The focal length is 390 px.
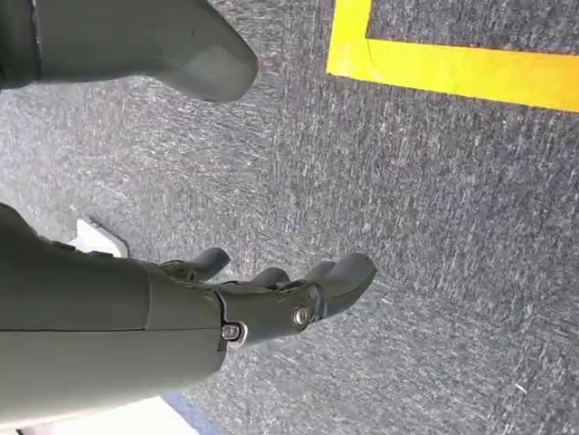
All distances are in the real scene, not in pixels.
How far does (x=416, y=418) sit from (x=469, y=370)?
0.18 metres

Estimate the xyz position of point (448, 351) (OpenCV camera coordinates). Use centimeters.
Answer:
(28.6, 24.1, 72.1)

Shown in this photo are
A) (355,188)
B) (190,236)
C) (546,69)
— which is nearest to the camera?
(546,69)

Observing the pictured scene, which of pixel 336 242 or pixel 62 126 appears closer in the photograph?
pixel 336 242

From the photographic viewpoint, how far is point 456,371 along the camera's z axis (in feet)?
2.37

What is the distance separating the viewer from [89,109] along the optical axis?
1244 mm

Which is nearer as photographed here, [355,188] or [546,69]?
[546,69]

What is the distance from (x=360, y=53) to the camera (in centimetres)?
67.1

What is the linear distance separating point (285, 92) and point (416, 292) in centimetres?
45.5

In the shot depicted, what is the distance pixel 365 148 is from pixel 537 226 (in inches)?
11.37

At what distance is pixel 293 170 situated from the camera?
81.9cm

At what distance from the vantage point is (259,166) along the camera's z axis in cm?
87.0

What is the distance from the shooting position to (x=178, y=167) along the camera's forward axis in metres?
1.04

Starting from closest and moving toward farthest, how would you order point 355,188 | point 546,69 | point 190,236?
point 546,69, point 355,188, point 190,236

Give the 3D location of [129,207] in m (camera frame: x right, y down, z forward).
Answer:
(-0.522, -0.034, 1.248)

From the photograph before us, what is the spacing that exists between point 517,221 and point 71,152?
1415 millimetres

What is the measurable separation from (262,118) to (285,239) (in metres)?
0.27

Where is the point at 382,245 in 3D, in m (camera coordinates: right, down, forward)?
(0.172, 0.051, 0.742)

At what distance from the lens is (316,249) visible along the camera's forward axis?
0.84m

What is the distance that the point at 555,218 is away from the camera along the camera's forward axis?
0.57 m

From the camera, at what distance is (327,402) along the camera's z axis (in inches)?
37.23

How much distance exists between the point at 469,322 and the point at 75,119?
1330mm
